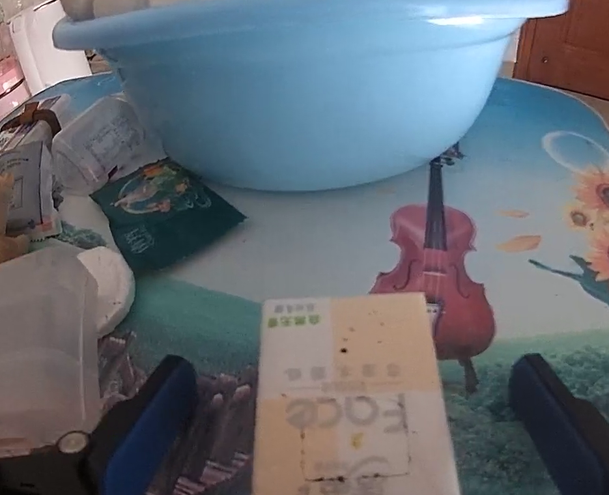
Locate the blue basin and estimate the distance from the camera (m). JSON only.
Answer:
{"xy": [305, 65], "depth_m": 0.112}

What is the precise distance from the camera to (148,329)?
0.137 meters

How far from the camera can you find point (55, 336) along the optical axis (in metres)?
0.100

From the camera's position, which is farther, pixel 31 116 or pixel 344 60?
pixel 31 116

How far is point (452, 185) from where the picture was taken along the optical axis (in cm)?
17.7

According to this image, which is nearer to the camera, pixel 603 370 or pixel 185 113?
pixel 603 370

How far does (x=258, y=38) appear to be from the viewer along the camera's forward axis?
0.101m

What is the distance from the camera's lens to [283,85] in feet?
0.393

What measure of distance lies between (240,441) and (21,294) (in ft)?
0.260

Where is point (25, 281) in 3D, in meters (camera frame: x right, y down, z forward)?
(-0.087, 0.010, 0.102)

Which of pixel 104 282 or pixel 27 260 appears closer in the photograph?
pixel 27 260

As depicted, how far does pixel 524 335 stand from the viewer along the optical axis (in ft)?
0.390

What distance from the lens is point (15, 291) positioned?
98 millimetres

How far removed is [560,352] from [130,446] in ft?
0.428

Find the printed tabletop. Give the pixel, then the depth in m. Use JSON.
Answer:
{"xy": [552, 325], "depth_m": 0.119}

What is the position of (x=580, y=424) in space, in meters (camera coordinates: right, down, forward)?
(0.058, 0.039, 0.065)

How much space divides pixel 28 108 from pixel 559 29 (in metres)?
1.725

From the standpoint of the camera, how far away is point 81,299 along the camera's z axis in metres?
0.119

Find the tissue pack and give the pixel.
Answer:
(352, 411)

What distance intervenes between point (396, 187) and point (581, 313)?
99 mm
